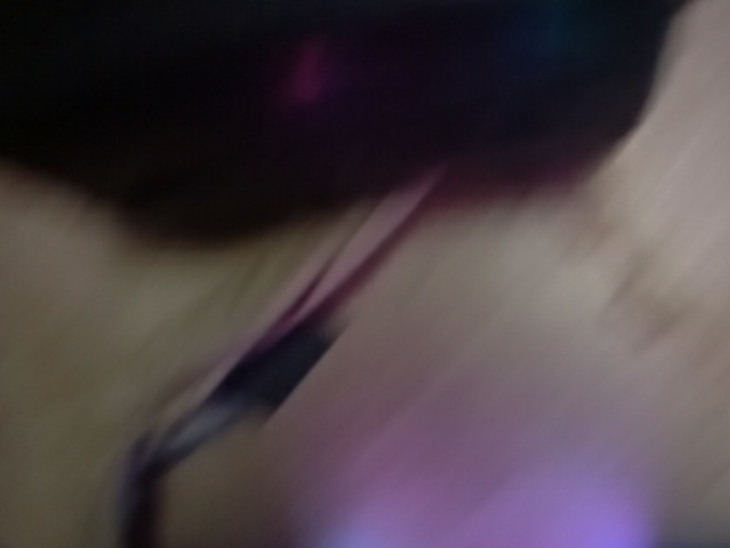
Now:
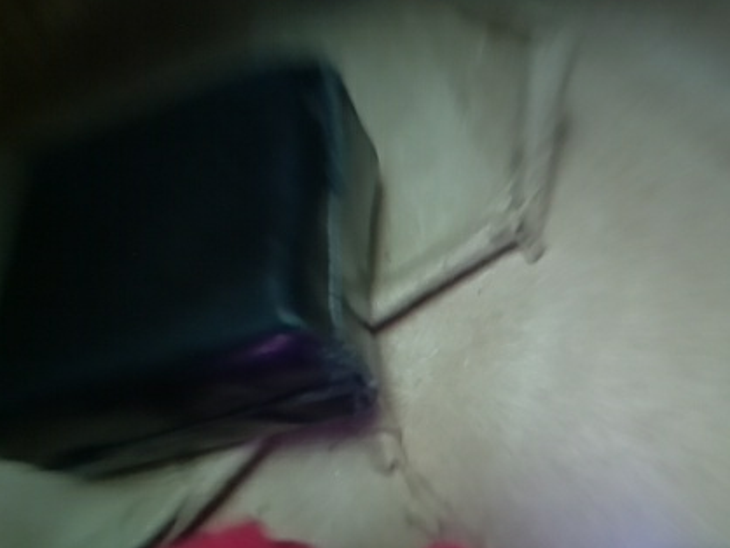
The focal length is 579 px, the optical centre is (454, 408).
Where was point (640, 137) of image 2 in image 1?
out of view
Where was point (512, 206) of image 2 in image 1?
out of view
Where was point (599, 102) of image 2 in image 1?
out of view
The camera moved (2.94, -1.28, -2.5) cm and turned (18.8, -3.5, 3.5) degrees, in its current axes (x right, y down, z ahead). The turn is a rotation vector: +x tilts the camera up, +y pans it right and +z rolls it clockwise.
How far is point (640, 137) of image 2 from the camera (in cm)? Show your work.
Same point in image 1: out of view, so can't triangulate
Depth by eye ~ 8.3 cm
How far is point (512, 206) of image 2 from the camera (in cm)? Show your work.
Same point in image 1: out of view, so can't triangulate
Depth by eye ~ 8.3 cm
